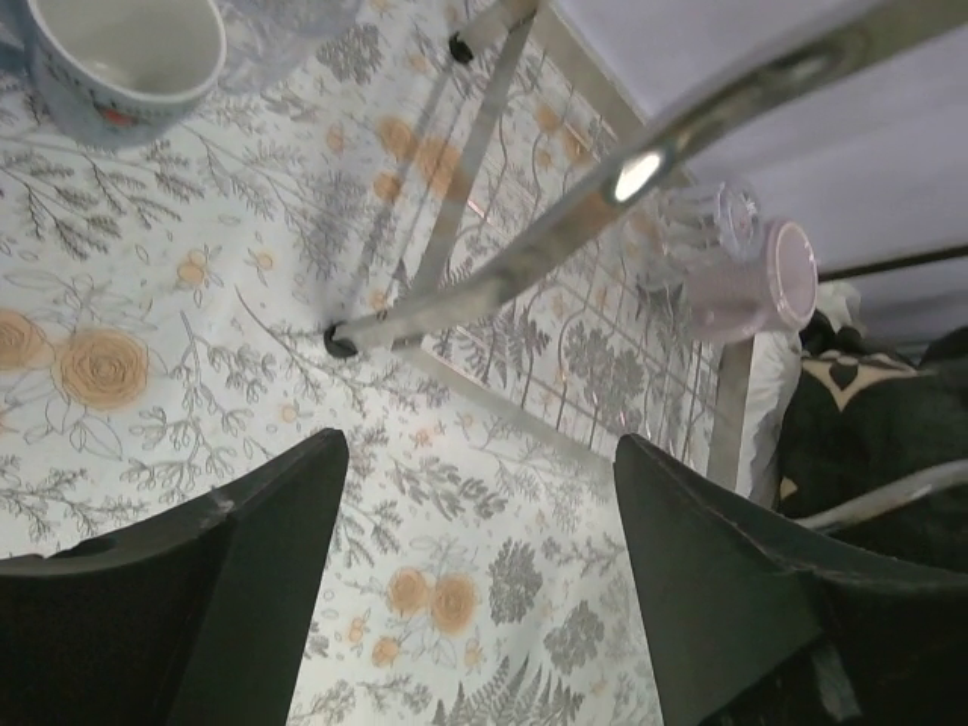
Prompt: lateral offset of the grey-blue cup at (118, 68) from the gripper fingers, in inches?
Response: left: 7.3 inches

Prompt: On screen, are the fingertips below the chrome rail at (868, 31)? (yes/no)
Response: yes

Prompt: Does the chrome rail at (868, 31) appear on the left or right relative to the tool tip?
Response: right

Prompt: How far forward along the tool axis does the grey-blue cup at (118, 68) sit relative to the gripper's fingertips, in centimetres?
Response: around 22.9 centimetres

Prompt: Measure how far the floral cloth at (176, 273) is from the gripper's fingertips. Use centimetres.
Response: around 23.7 centimetres

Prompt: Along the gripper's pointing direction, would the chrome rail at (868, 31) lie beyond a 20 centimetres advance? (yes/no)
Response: no

